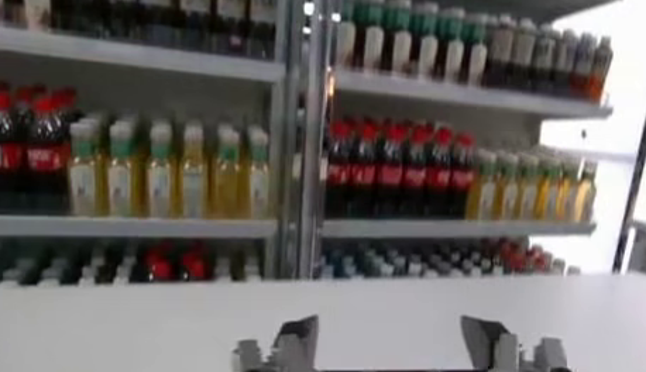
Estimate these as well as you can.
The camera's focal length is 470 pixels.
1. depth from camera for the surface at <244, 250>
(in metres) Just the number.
1.3
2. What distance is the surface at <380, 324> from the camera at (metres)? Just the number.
0.5
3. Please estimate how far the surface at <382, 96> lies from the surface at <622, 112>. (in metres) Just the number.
1.4
